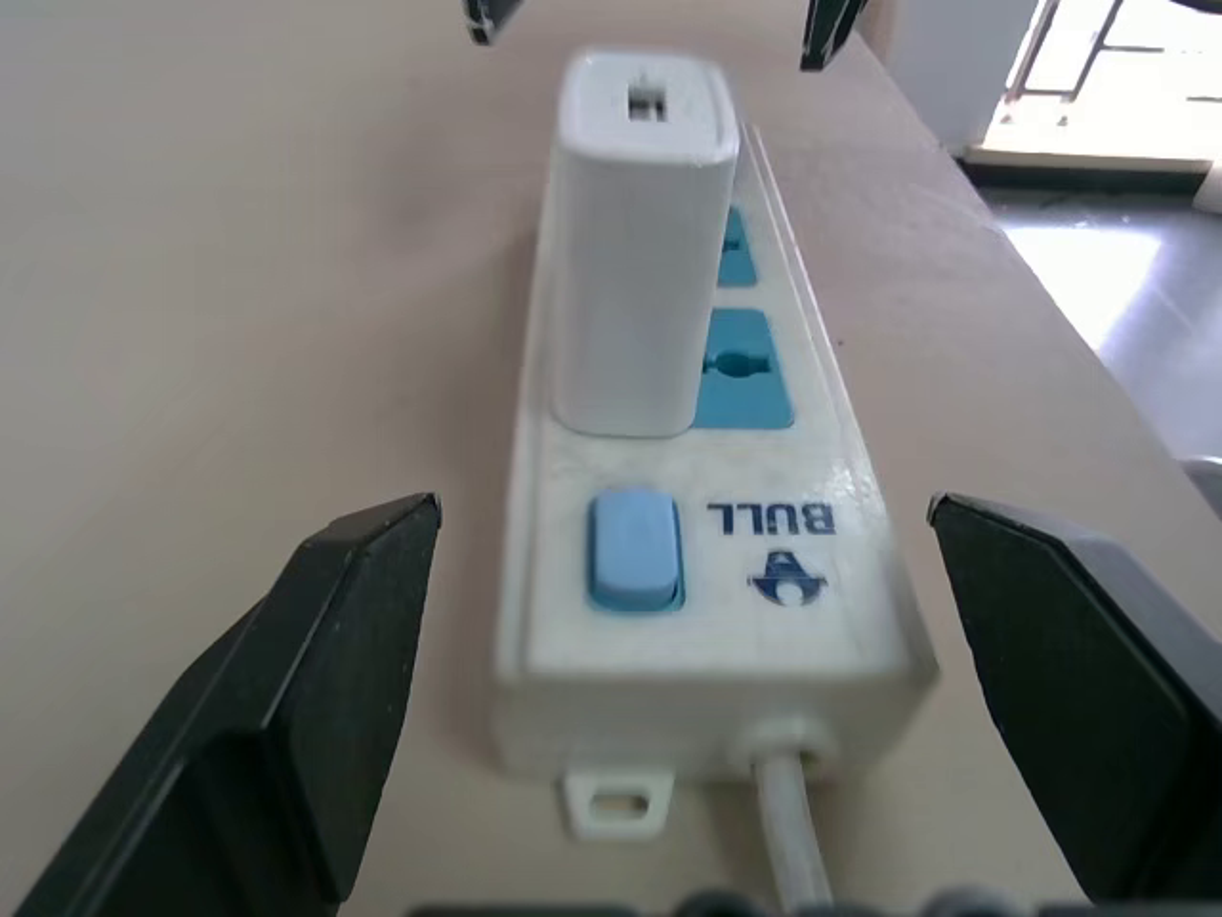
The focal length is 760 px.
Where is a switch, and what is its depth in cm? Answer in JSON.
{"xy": [631, 549], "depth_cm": 10.3}
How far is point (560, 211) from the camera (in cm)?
9.9
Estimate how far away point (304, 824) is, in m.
0.06
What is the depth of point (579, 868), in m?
0.11
